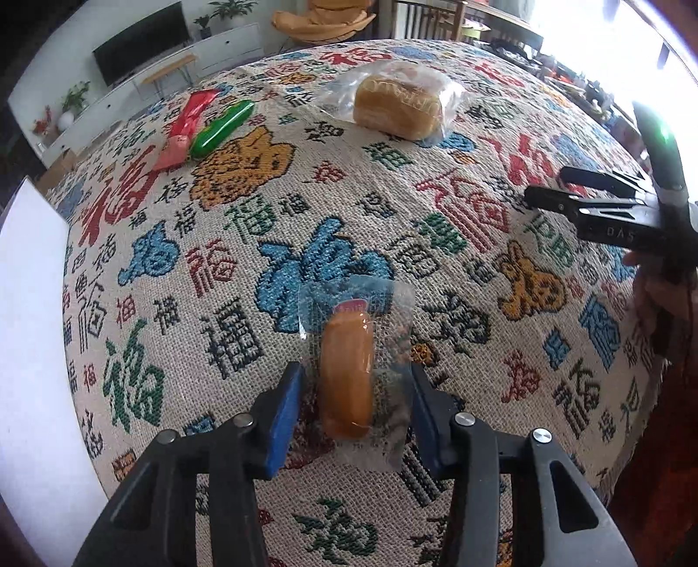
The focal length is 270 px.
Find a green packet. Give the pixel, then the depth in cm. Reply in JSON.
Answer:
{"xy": [222, 128], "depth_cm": 19.0}

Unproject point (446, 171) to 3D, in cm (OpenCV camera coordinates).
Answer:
(7.3, -10.0, 18.2)

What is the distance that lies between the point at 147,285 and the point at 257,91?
0.915 feet

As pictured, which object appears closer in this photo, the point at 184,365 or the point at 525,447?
the point at 525,447

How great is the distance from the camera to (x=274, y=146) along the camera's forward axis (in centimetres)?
19.5

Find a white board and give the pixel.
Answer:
[29, 305]

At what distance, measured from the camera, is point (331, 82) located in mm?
253

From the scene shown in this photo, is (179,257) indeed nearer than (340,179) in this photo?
Yes

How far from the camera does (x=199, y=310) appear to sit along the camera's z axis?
0.14m

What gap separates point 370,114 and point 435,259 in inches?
5.51

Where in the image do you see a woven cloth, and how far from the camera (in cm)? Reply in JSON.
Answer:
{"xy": [458, 331], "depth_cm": 13.5}

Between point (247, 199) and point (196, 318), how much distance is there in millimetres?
91

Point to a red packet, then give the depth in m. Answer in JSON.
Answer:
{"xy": [187, 121], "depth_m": 0.190}

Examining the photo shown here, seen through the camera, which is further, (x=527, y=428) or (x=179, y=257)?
(x=179, y=257)

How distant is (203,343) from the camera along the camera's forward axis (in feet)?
0.43

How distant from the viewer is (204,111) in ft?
0.79

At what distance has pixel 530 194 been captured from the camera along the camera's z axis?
16.6cm

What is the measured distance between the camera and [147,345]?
12.9 centimetres

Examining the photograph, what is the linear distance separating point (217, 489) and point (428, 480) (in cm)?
10.1

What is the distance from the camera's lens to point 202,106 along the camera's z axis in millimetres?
201

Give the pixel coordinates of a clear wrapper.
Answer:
[347,379]

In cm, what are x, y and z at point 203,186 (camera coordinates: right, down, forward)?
(-12.0, -9.2, 17.8)

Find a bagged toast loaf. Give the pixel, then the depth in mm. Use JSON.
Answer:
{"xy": [397, 106], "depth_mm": 168}
